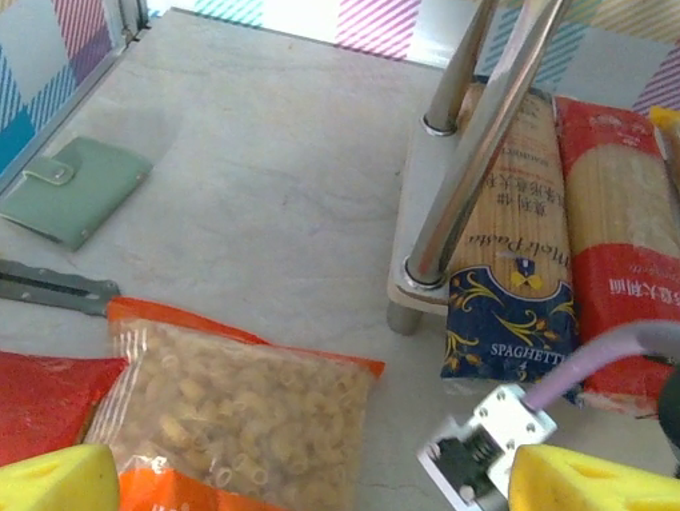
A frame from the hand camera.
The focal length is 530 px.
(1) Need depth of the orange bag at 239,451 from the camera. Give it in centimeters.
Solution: 26.9 cm.
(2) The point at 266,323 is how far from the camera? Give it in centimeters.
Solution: 38.0 cm.
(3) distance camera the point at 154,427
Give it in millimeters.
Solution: 267 mm.
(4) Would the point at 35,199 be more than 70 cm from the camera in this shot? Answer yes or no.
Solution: No.
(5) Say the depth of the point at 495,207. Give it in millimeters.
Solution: 353 mm.
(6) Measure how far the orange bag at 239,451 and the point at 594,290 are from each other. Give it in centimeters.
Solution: 22.6 cm.
